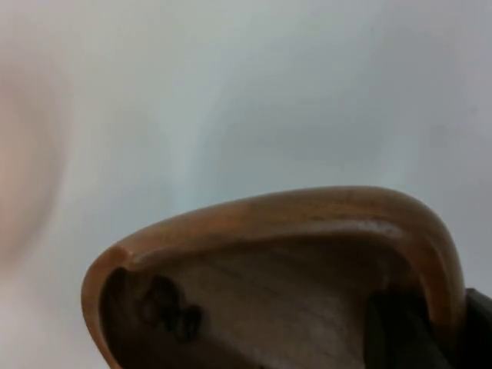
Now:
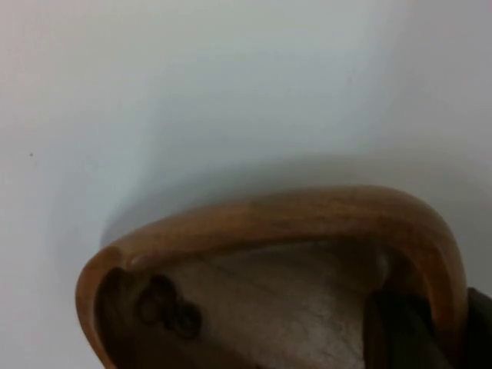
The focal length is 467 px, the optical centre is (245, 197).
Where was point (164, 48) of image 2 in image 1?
[256, 143]
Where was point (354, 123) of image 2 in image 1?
[343, 186]
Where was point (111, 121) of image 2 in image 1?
[225, 174]
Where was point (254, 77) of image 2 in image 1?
[298, 160]
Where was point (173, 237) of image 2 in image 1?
moved
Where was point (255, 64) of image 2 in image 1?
[299, 155]
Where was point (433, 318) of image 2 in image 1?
on the gripper
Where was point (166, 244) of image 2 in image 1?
moved
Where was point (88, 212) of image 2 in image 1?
hidden
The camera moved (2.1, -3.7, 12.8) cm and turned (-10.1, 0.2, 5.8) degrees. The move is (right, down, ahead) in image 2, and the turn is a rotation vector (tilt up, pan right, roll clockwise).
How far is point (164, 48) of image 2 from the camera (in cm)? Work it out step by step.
Match in image 1: (256, 143)
Lens distortion: small
Without the rotation = (256, 143) rotated by (10.1, -0.2, -5.8) degrees = (245, 56)
Disparity in x = 245 - 164 = 81 px
Pixels from centre = 245 - 245 = 0 px
Depth = (focal length * move right - pixels from centre * move ahead) / disparity = (467 * 2.1 - 0 * 12.8) / 81 = (980.7 - 0) / 81 = 980.7 / 81 = 12.1 cm
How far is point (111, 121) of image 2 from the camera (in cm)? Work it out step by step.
Match in image 1: (225, 174)
Lens distortion: small
Without the rotation = (225, 174) rotated by (10.1, -0.2, -5.8) degrees = (216, 92)
Disparity in x = 216 - 111 = 105 px
Pixels from centre = 216 - 245 = -29 px
Depth = (focal length * move right - pixels from centre * move ahead) / disparity = (467 * 2.1 - (-29) * 12.8) / 105 = (980.7 - (-371.2)) / 105 = 1351.9 / 105 = 12.9 cm
